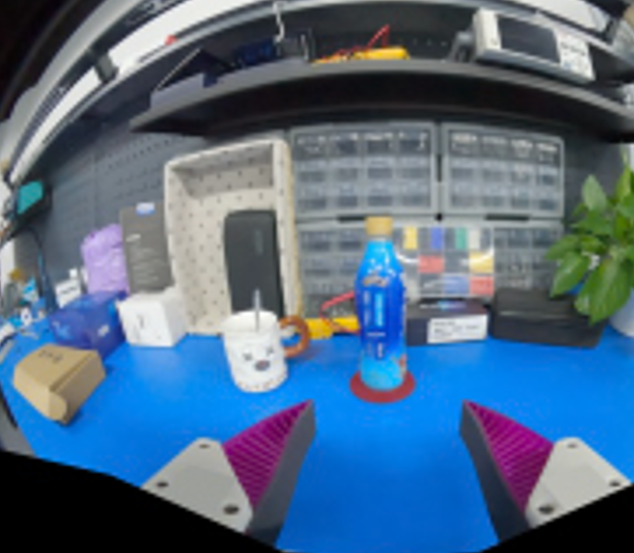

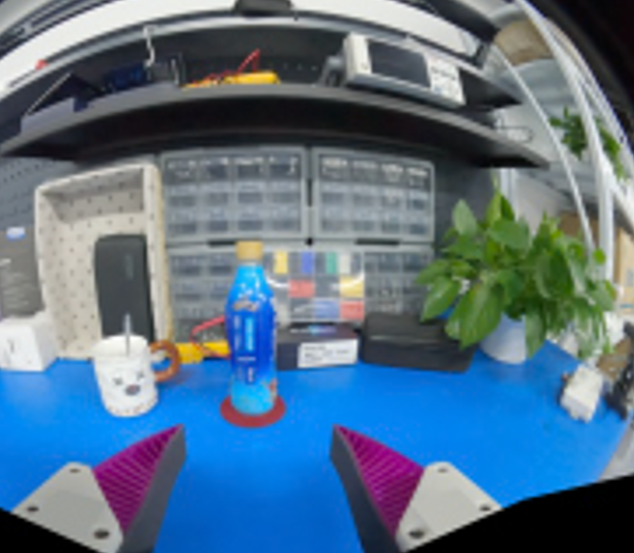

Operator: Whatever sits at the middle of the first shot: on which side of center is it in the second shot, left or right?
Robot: left
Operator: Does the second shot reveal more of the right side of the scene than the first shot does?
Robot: yes
